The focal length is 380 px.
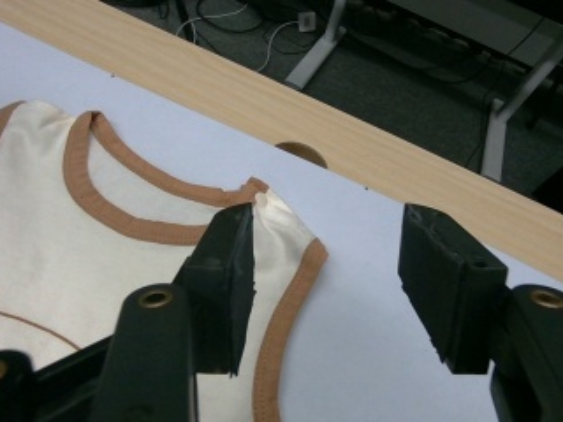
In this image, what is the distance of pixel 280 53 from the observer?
144.0cm

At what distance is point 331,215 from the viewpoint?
0.803ft

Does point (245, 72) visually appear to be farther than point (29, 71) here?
Yes

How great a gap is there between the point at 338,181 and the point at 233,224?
17.8 centimetres

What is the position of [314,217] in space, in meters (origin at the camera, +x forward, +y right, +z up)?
(0.241, 0.021, -0.004)

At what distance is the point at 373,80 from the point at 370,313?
1.417 m

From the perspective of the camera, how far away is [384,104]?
1.403 metres

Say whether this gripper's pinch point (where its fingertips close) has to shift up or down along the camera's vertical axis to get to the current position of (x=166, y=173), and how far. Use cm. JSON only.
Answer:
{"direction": "up", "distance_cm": 3.0}

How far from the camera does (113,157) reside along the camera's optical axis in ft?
0.782

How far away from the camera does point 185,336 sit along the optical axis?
0.201 ft

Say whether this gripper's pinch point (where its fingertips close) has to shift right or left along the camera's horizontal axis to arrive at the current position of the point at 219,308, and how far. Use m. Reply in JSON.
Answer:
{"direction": "left", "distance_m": 0.025}

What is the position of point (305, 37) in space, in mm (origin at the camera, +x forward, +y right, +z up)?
(1533, 97, 698)

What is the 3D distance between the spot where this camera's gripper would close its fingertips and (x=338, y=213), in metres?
0.137

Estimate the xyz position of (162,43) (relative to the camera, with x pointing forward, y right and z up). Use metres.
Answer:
(0.347, -0.107, 0.151)

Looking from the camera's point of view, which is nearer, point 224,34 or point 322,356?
point 322,356

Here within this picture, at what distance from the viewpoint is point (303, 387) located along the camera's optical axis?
0.602ft

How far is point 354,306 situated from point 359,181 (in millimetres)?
118

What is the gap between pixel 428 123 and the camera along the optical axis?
4.559 ft

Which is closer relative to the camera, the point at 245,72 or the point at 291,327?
the point at 291,327

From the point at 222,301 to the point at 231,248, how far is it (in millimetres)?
11

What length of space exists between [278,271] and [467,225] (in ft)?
0.555

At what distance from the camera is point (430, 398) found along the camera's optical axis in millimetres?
192

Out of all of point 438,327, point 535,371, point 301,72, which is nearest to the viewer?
point 535,371

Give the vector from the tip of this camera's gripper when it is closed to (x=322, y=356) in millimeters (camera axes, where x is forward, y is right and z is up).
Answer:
(82, 8, -68)

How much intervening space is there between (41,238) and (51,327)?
49 millimetres

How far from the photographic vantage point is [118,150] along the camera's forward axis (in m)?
0.242

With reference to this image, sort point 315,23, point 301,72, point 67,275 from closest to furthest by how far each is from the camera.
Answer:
point 67,275, point 301,72, point 315,23
